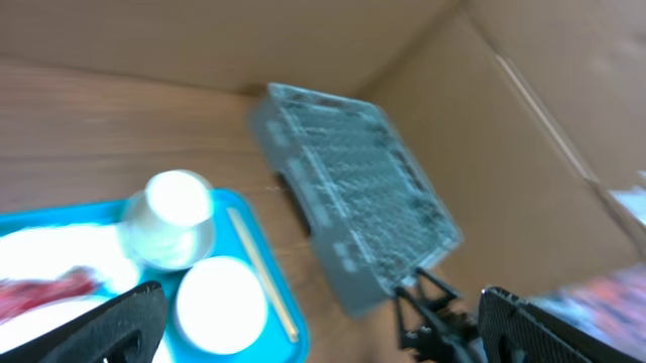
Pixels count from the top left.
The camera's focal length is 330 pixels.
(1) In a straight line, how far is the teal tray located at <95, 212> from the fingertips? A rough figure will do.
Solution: Around 0.42 metres
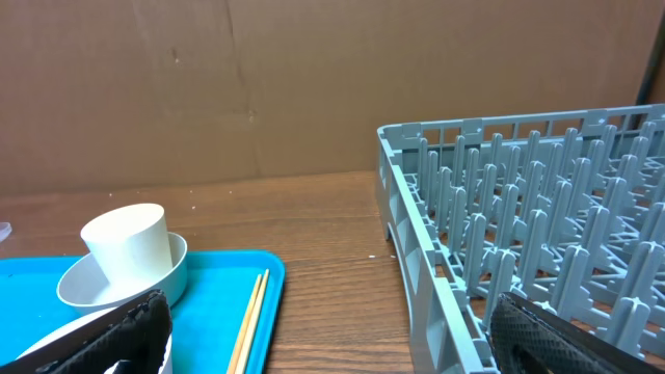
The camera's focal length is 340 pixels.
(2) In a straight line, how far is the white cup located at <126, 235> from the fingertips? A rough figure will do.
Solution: Around 0.29 metres
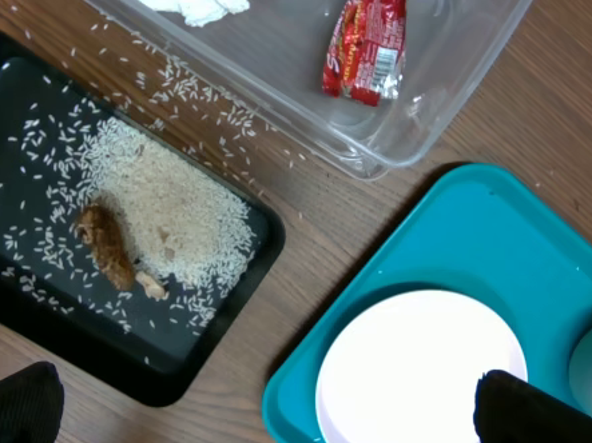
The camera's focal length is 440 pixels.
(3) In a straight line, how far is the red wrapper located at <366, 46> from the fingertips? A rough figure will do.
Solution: Around 0.29 metres
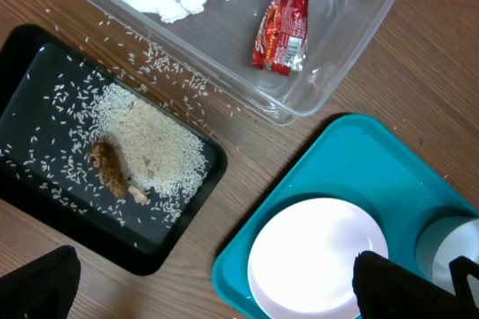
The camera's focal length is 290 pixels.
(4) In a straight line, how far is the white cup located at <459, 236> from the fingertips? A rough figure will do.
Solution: Around 0.45 metres
